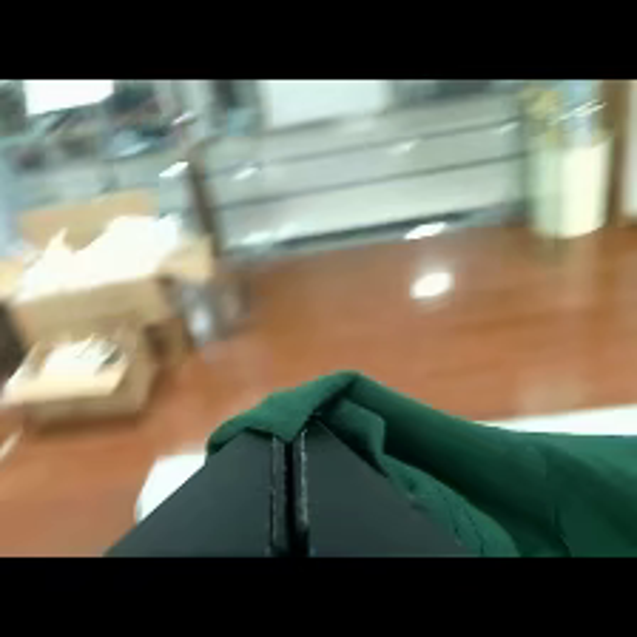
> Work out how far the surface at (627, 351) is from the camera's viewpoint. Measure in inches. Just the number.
42
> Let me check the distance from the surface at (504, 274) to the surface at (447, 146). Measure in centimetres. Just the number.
33
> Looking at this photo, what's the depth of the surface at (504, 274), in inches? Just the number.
52
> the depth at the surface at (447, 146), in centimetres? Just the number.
146
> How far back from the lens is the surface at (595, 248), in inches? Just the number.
53
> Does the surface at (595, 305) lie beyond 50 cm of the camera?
Yes.
